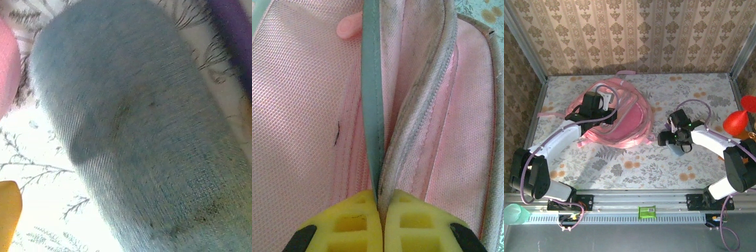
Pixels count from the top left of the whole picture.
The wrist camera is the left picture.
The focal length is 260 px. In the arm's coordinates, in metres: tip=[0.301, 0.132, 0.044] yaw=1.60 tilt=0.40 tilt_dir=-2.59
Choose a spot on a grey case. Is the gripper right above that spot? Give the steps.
Grey case: pixel (149, 154)
Going straight down, the gripper lands at: (147, 192)
Error right in the picture: about 0.002 m
Error up in the picture: about 0.017 m
Picture right, in the arm's axes = (cos(yaw), sin(yaw)) = (cos(1.60), sin(1.60)) = (-0.029, 1.000)
Picture up, in the arm's axes = (-sin(yaw), cos(yaw)) = (-1.000, -0.029)
Move = error right * picture right + error up * picture up = 0.002 * (-0.029, 1.000) + 0.017 * (-1.000, -0.029) = (-0.017, 0.002) m
Target = tip + move = (0.301, 0.132) + (-0.017, 0.002) = (0.284, 0.134) m
Length of the move = sqrt((-0.017)^2 + 0.002^2) = 0.017 m
Lined up (within 0.02 m)? 0.017 < 0.02, so yes
